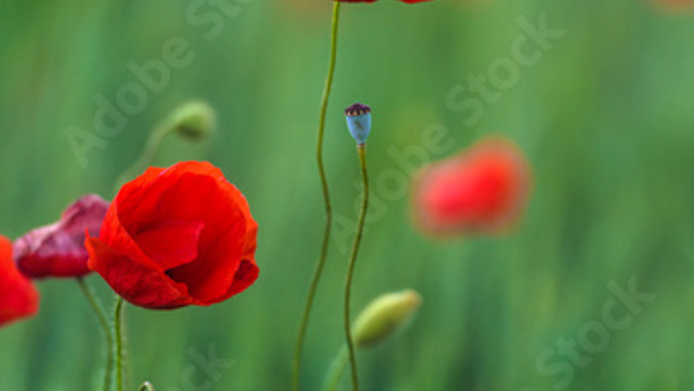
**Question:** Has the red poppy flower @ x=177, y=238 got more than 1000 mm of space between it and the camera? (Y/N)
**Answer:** N.

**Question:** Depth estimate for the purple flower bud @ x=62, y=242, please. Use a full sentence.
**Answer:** In camera coordinates, the purple flower bud @ x=62, y=242 has a depth of 605 mm.

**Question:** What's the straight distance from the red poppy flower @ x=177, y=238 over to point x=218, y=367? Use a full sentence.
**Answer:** The distance separating the red poppy flower @ x=177, y=238 and point x=218, y=367 is roughly 294 mm.

